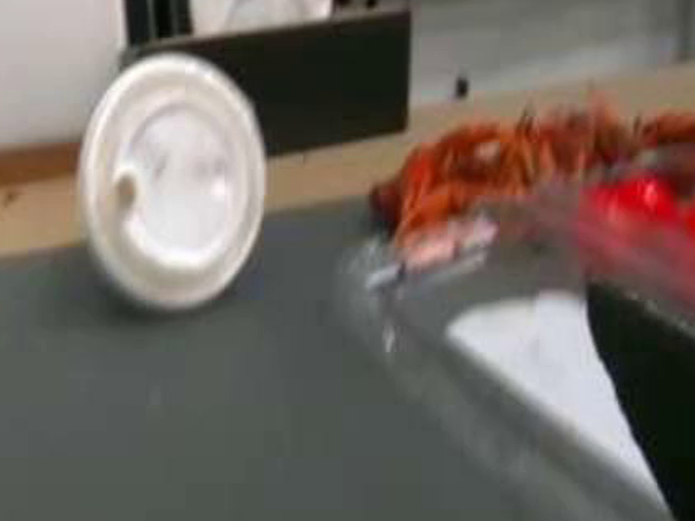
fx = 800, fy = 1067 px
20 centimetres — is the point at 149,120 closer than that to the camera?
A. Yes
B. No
B
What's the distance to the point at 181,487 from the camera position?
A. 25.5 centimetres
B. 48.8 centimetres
A
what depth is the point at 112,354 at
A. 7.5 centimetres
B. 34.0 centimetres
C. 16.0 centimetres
B
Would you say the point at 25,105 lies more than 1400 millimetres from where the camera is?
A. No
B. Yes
A
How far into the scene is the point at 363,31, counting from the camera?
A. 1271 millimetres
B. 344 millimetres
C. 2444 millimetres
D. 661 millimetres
D
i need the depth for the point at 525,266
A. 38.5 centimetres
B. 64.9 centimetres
A
